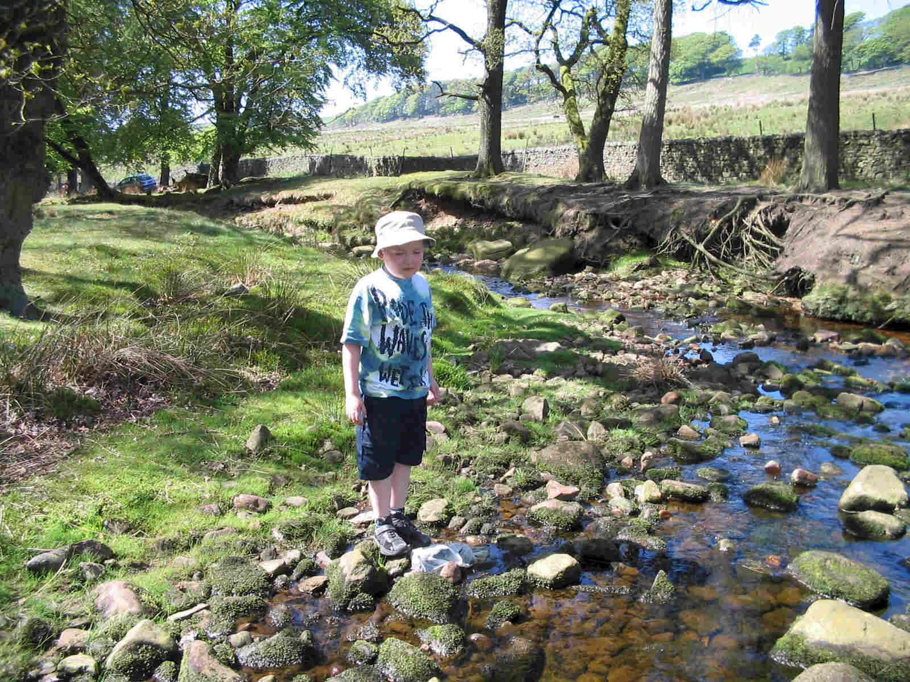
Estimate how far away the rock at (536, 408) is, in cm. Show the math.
Endpoints: (520, 408), (548, 408)
True span ≈ 26.4 cm
Span in the image = 548 − 520 = 28 px
Focal length ≈ 740 px
Depth = focal length × true span / span in the image = 740 × 26.4 / 28 = 697.7 cm
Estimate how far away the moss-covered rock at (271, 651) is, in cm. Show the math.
Endpoints: (236, 657), (313, 644)
True span ≈ 36.7 cm
Span in the image = √((313 − 236)² + (657 − 644)²) = 78 px
Depth = focal length × true span / span in the image = 740 × 36.7 / 78 = 348.2 cm
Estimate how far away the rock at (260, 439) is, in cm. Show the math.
Endpoints: (267, 426), (250, 453)
True span ≈ 24.0 cm
Span in the image = √((267 − 250)² + (453 − 426)²) = 32 px
Depth = focal length × true span / span in the image = 740 × 24.0 / 32 = 555.0 cm
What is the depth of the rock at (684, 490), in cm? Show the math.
Endpoints: (660, 487), (708, 496)
True span ≈ 36.4 cm
Span in the image = √((708 − 660)² + (496 − 487)²) = 49 px
Depth = focal length × true span / span in the image = 740 × 36.4 / 49 = 549.7 cm
